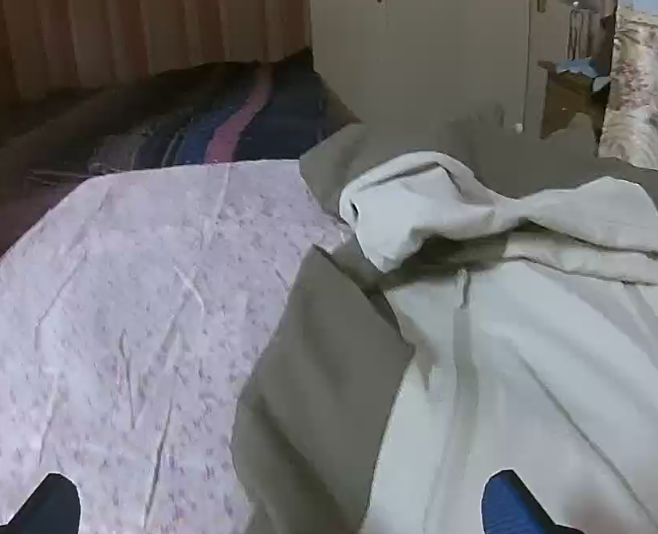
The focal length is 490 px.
- point-to-point distance the spot at pixel (192, 5)–the spot at pixel (355, 377) (centimeters): 323.8
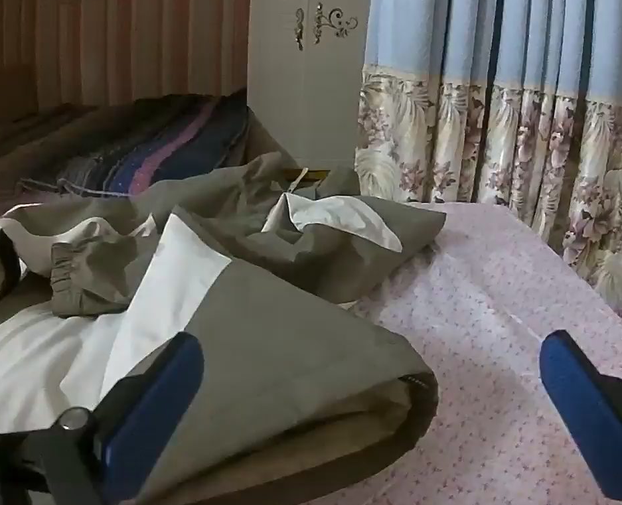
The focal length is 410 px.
- point-to-point distance the spot at pixel (139, 175)–the spot at pixel (432, 97) (centimeters): 119.5
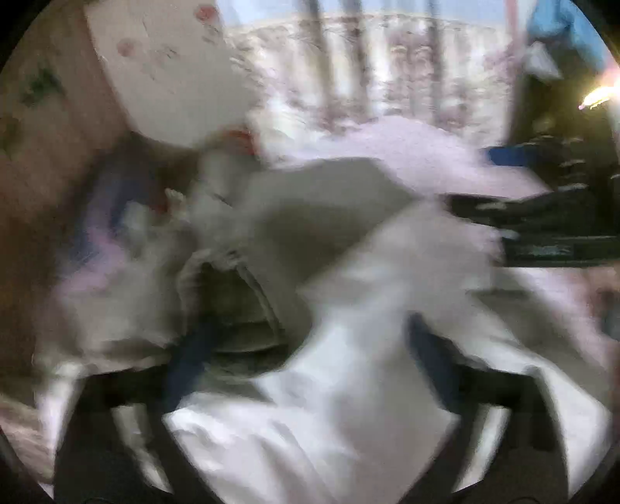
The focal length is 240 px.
- point-to-point distance the spot at pixel (326, 433)–the spot at pixel (378, 123) (centimeters): 52.5
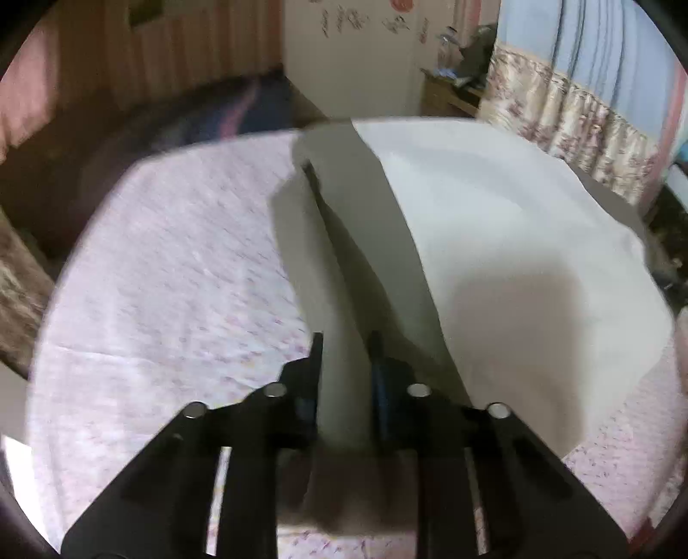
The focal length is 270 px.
- point-to-point distance the spot at pixel (396, 61)–the spot at pixel (255, 97) (centimeters): 146.6
